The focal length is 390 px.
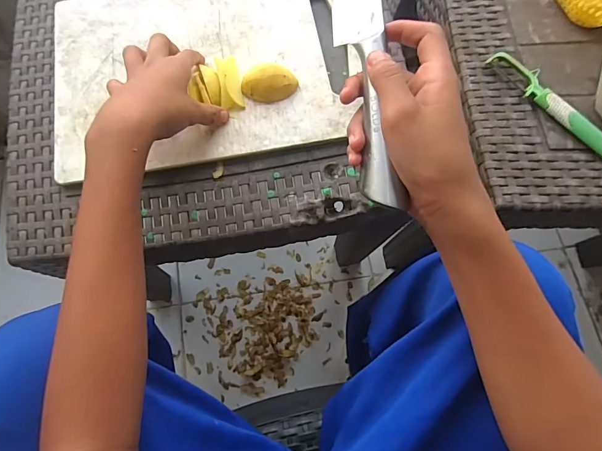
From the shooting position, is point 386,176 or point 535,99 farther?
point 535,99

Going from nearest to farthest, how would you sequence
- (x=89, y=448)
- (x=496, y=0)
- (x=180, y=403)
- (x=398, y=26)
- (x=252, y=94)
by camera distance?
(x=89, y=448), (x=398, y=26), (x=180, y=403), (x=252, y=94), (x=496, y=0)

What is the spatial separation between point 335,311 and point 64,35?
2.142 feet

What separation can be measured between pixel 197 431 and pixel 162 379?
0.055m

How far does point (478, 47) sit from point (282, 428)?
0.487 meters

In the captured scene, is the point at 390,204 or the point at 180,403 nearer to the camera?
the point at 390,204

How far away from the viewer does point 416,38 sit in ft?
0.930

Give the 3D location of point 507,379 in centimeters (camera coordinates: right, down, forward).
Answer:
(13.7, 10.3, 28.6)

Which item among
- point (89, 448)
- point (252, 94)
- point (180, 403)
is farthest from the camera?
point (252, 94)

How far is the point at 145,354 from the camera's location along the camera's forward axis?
0.949 feet

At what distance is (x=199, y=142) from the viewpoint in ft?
1.285

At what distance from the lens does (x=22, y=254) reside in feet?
1.192

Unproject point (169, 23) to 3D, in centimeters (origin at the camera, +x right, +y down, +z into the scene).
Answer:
(-15.3, -23.3, 42.4)

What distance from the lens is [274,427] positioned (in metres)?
0.460

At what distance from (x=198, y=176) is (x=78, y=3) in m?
0.269

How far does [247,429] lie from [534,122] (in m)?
0.432

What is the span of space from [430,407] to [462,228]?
0.156 meters

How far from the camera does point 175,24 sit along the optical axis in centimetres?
42.4

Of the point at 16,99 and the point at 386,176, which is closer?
the point at 386,176

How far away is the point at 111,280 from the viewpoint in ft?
0.868

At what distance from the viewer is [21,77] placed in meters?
0.409

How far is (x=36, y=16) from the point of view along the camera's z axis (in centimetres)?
43.2

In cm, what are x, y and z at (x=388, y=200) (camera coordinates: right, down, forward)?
(6.2, -1.9, 28.9)
